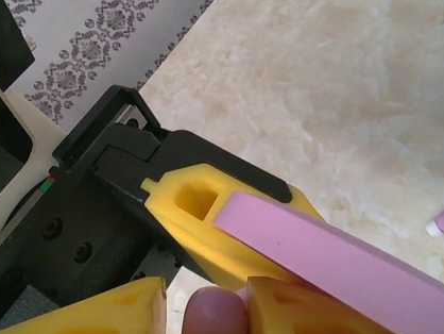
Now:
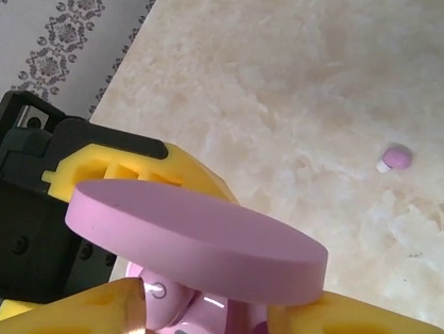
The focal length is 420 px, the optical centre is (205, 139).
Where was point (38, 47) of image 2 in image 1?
[85, 29]
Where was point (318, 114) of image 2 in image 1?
[367, 155]
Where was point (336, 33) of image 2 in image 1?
[402, 71]
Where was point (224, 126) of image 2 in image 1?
[262, 147]
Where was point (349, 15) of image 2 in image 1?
[421, 55]
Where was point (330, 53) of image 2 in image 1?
[393, 92]
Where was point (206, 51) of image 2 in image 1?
[256, 64]
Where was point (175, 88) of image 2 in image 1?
[216, 97]
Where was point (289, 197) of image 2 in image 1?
hidden
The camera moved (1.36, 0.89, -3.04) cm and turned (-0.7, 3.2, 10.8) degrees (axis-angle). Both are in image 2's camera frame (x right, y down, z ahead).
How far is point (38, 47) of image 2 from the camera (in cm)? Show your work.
Match in image 1: (85, 29)
Lens distortion: small
With the camera's turn undone = (85, 29) rotated by (0.7, -3.2, -10.8) degrees = (39, 49)
Parallax in y = 49 - 47 = 2 px, too small to triangulate
Estimated depth ~ 64.0 cm
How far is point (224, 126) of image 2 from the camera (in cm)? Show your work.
Match in image 1: (262, 147)
Lens distortion: small
With the camera's turn undone = (262, 147) rotated by (0.7, -3.2, -10.8) degrees = (238, 133)
Parallax in x = 238 - 224 = 14 px
Pixels from centre = 238 - 205 = 33 px
Depth = (focal length * move right - pixels from centre * move ahead) / parallax = (420 * 1.36 - 33 * (-3.04)) / 14 = (571.2 - (-100.32)) / 14 = 671.52 / 14 = 48.0 cm
